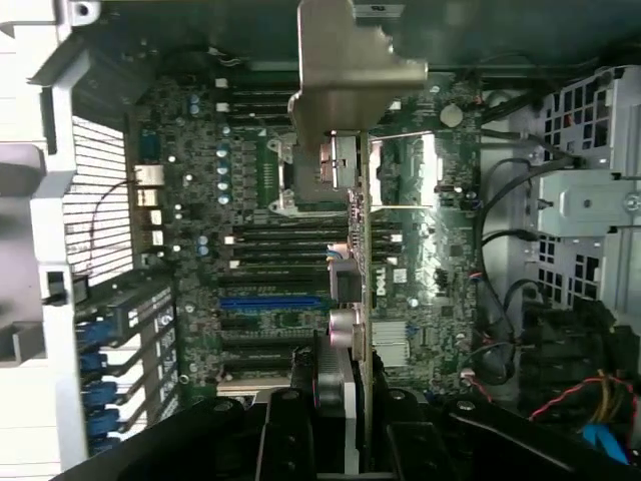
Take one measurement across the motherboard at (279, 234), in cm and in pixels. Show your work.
Actual size ≈ 30.0 cm
Endpoints: (139, 240), (472, 227)
Size in pixels = sqrt((472 - 139)^2 + (240 - 227)^2) = 333 px
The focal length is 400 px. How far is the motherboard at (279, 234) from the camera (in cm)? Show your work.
Distance = focal length * actual size / size in pixels = 400 * 30.0 / 333 = 36.0 cm
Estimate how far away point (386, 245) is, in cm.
36.3
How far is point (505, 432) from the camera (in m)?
0.089
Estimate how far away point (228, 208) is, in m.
0.360
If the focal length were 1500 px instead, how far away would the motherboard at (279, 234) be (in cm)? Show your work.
Distance = focal length * actual size / size in pixels = 1500 * 30.0 / 333 = 135.1 cm
